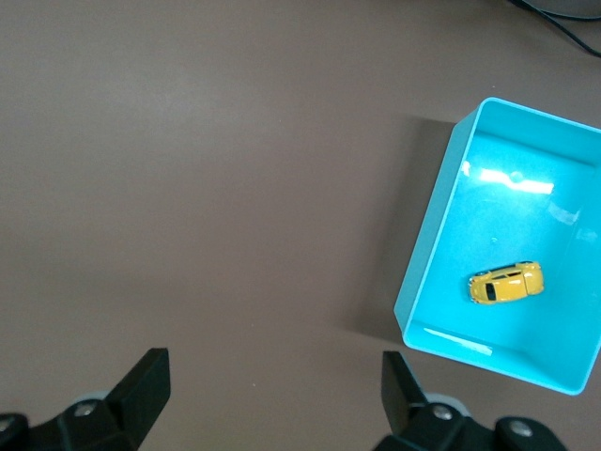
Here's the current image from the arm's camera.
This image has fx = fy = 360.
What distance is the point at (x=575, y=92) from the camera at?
approximately 525 millimeters
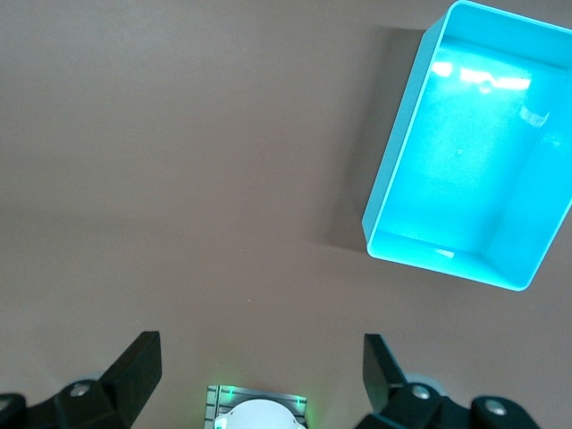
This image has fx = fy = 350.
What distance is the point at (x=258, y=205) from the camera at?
approximately 560 millimeters
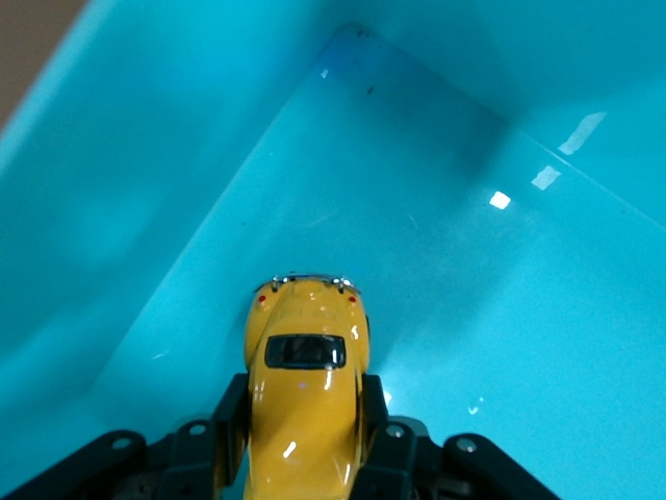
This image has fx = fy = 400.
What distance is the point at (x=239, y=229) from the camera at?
approximately 186 millimeters
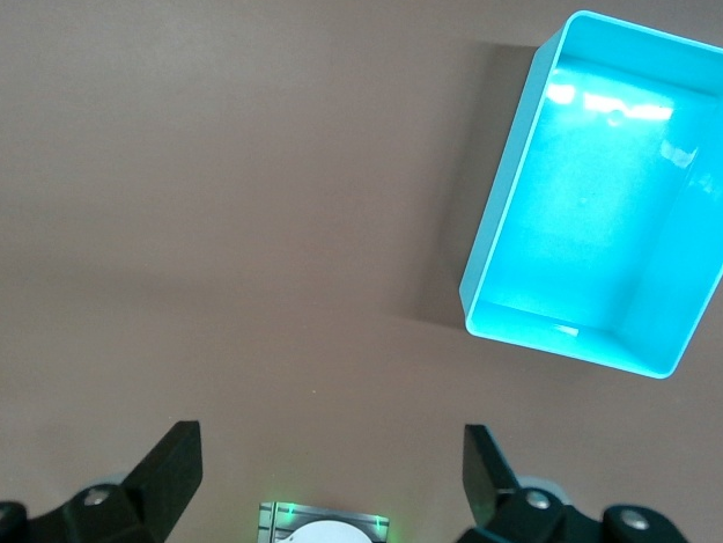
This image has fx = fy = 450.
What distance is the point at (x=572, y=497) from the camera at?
approximately 656 millimeters
